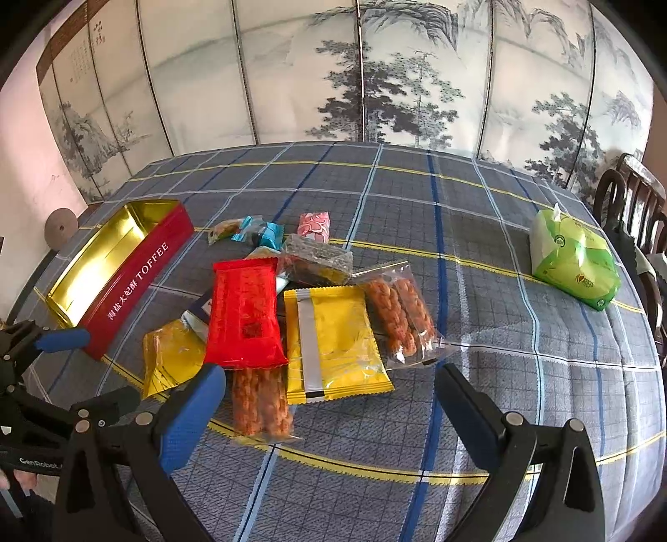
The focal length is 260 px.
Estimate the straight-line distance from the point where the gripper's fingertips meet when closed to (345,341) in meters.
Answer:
0.057

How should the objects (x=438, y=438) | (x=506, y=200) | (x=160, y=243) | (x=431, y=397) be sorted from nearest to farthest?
(x=438, y=438), (x=431, y=397), (x=160, y=243), (x=506, y=200)

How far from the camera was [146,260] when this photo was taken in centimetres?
25.1

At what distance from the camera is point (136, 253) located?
23.2cm

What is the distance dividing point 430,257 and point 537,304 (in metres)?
0.137

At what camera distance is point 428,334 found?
18.7 centimetres

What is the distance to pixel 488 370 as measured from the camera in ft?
0.564

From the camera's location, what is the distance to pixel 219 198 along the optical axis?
381mm

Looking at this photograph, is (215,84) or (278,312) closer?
(278,312)

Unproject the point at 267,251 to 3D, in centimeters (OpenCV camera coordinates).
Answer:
(-6.3, -3.8, 25.6)

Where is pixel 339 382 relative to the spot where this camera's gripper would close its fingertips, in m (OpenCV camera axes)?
(0.006, 0.026, 0.035)

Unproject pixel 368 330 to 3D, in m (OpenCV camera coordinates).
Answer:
(0.030, 0.032, 0.190)

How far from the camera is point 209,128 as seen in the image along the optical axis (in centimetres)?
94.4

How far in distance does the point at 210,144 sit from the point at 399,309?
1255 mm

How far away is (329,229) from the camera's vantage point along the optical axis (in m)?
0.299

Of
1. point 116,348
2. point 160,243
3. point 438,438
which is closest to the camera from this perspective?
point 438,438

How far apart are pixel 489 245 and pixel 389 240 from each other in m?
0.129

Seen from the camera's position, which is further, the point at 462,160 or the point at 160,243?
the point at 462,160

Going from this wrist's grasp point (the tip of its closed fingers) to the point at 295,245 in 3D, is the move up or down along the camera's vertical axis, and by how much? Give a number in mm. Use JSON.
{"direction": "up", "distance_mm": 73}

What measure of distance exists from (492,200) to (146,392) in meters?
0.514

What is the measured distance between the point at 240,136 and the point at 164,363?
3.752ft

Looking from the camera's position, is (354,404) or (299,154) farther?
(299,154)

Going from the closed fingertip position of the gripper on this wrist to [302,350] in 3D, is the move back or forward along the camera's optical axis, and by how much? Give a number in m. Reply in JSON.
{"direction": "forward", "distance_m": 0.048}

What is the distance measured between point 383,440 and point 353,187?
1.096ft

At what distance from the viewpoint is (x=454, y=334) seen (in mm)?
199

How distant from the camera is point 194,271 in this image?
0.890 ft

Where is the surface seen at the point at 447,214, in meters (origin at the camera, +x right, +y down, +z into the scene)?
(0.161, -0.099, 0.310)
